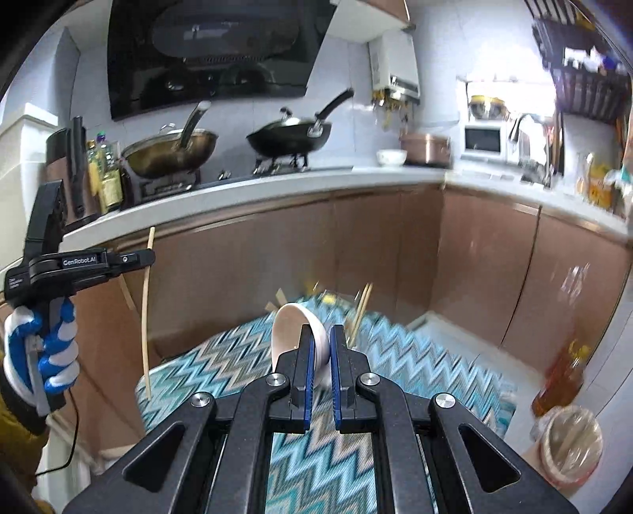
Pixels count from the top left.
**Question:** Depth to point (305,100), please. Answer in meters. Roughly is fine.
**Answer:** 1.04 meters.

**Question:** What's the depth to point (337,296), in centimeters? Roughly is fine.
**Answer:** 79 centimeters.

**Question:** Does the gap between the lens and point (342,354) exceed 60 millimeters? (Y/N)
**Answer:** Y.

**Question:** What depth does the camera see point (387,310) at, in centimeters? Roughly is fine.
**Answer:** 99 centimeters.

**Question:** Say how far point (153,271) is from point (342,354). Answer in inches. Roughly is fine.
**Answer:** 21 inches.

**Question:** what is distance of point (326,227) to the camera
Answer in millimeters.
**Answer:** 675 millimeters.

